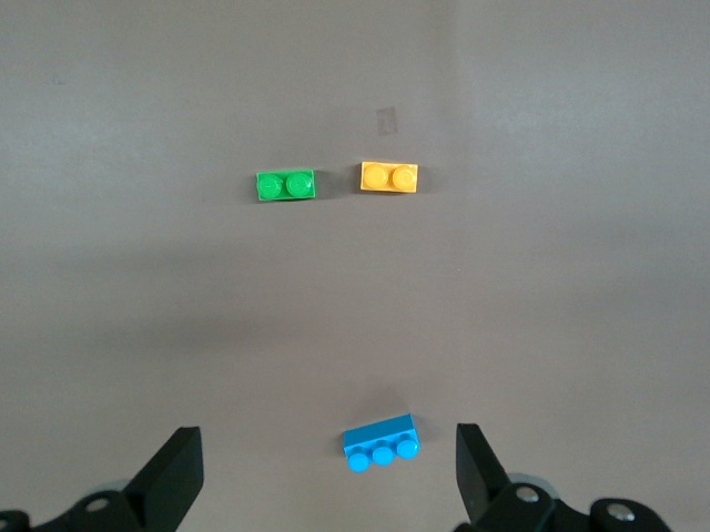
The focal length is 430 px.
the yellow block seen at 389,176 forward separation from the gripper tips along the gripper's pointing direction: 12.8 in
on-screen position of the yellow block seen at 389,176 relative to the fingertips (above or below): Above
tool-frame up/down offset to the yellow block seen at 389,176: 5.4 in up
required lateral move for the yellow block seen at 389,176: Right
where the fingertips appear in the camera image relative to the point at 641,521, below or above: Above
